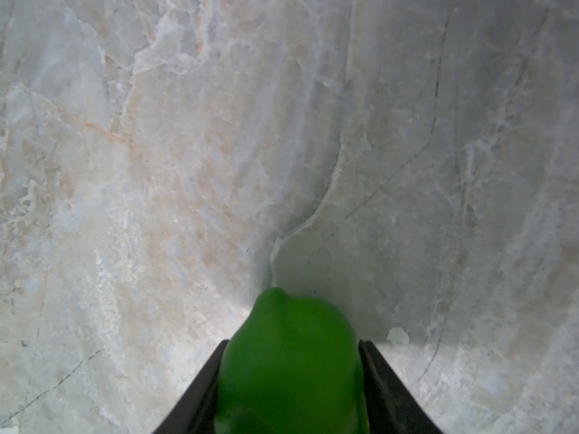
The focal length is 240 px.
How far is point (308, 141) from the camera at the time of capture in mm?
98

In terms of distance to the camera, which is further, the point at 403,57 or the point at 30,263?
the point at 30,263

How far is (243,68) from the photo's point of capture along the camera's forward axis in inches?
3.92

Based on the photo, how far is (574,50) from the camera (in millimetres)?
76

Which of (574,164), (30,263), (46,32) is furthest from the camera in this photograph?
(30,263)

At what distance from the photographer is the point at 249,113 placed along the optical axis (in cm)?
10.2

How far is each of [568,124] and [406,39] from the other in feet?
0.197

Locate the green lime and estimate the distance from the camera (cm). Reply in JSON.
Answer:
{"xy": [291, 369], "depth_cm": 6.9}

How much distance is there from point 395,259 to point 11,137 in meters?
0.197

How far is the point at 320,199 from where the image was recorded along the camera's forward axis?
10.0 centimetres

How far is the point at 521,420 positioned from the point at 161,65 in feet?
0.658

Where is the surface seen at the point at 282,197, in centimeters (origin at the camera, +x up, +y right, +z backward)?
(0.8, -0.2, -10.3)

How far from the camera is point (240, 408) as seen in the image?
0.218 ft

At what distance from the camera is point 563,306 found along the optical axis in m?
0.086

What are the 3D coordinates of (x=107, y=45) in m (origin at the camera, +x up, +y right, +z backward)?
(0.072, -0.082, -0.111)

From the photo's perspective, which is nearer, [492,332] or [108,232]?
[492,332]

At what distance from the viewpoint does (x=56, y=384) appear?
14.7cm

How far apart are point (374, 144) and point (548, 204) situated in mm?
63
